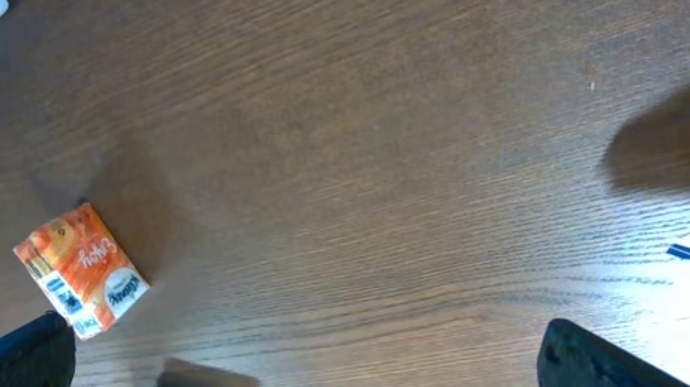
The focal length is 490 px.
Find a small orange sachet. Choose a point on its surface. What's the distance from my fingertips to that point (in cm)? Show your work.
Where the fingertips would meet: pixel (303, 342), depth ≈ 9.5 cm
Small orange sachet: pixel (90, 282), depth ≈ 30.3 cm
Ahead = object depth - fingertip depth = 30.3 - 9.5 = 20.8 cm
Right of the fingertips ≈ -13.4 cm
Down from the fingertips ≈ 3.9 cm
Distance = sqrt(ahead^2 + right^2 + down^2) = sqrt(20.8^2 + (-13.4)^2 + 3.9^2) = 25.0 cm
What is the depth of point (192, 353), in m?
0.353
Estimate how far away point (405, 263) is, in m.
0.289
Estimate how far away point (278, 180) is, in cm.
29.4
